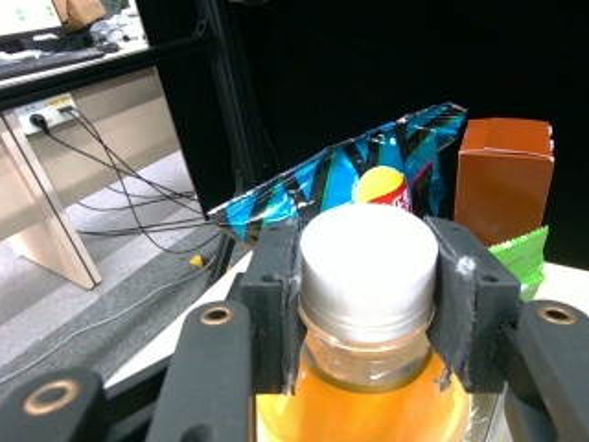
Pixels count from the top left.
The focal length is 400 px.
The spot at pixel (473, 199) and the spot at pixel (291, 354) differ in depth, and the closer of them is the spot at pixel (291, 354).
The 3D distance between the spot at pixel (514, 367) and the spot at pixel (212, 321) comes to 51 millimetres.
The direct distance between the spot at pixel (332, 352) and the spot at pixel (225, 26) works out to 1217 millimetres.
